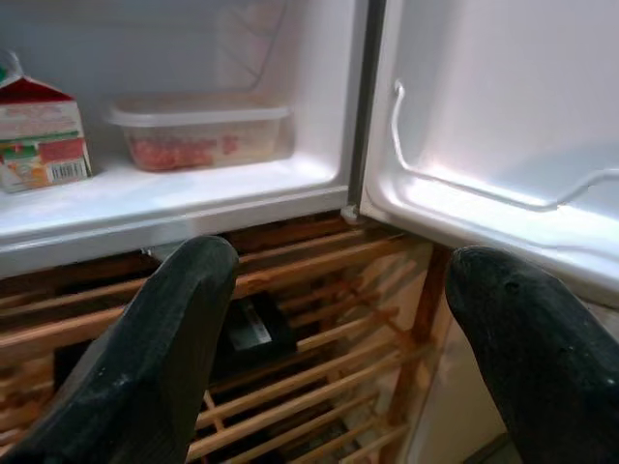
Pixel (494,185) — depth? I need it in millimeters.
Estimated at 317 mm.
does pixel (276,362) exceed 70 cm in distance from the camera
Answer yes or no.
no
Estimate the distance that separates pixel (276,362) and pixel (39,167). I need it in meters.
It's about 0.323 m.
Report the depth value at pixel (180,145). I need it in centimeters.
39.5 cm, roughly.
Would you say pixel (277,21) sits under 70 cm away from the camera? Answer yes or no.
yes
